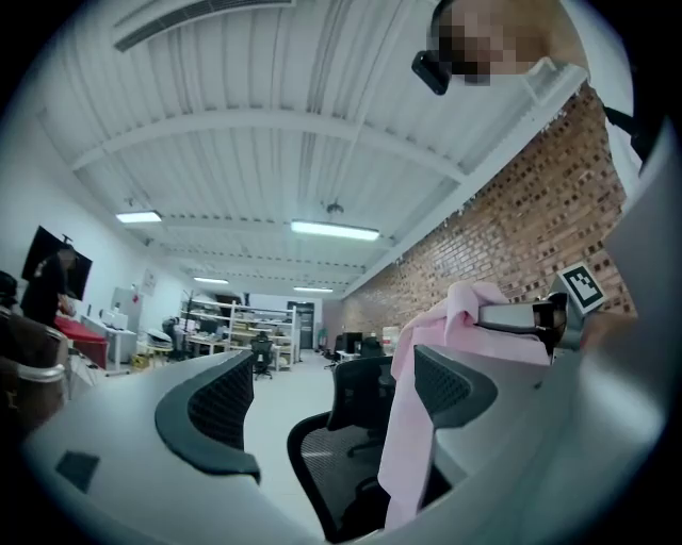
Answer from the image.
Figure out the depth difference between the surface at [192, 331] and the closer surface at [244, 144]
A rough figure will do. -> 2.2 m.
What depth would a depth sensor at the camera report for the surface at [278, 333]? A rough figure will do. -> 4.6 m.
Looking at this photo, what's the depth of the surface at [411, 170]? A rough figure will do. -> 1.6 m.
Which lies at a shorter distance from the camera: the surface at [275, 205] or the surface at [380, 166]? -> The surface at [380, 166].
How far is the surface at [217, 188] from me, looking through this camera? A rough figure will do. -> 1.8 m.
